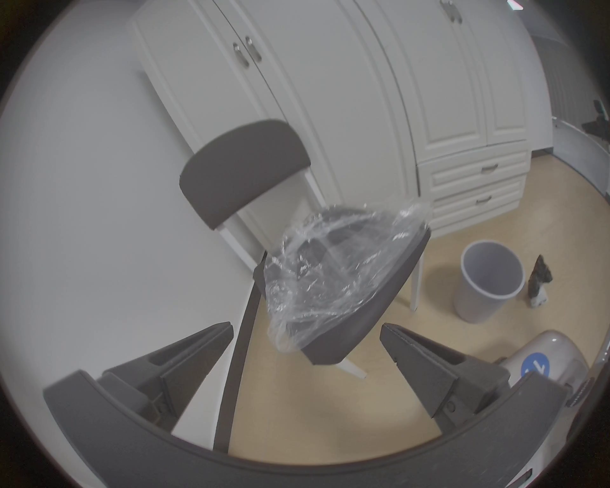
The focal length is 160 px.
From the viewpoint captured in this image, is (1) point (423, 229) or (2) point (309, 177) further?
(2) point (309, 177)

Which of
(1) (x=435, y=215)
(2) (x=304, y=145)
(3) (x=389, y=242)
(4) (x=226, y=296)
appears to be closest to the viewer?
(3) (x=389, y=242)

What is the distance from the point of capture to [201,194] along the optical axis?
369 mm

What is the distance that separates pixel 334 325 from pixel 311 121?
59.2 cm

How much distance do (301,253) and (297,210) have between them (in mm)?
387

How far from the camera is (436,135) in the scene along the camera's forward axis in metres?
0.440

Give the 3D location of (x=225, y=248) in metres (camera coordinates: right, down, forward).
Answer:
(-0.456, 0.020, 0.892)

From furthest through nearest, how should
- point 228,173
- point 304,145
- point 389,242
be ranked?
point 304,145 > point 228,173 > point 389,242

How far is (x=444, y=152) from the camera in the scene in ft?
1.538

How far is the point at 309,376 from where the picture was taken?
22.01 inches

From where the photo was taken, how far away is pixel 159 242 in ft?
1.737

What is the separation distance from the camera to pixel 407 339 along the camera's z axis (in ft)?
0.225

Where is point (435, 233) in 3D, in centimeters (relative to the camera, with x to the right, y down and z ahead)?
(69.4, -6.2, 73.0)

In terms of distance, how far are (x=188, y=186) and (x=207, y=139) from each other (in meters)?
0.325

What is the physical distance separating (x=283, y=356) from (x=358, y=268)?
64.6 cm

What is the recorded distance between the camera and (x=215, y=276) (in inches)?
30.47

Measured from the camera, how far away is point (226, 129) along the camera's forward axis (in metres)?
0.495

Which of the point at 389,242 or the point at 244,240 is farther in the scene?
the point at 244,240

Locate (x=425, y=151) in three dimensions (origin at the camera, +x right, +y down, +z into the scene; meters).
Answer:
(0.461, -0.358, 0.487)

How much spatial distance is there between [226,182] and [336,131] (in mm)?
399

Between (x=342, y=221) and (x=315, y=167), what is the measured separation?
31.0 centimetres

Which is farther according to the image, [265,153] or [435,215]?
[435,215]

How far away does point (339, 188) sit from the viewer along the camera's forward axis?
0.630m
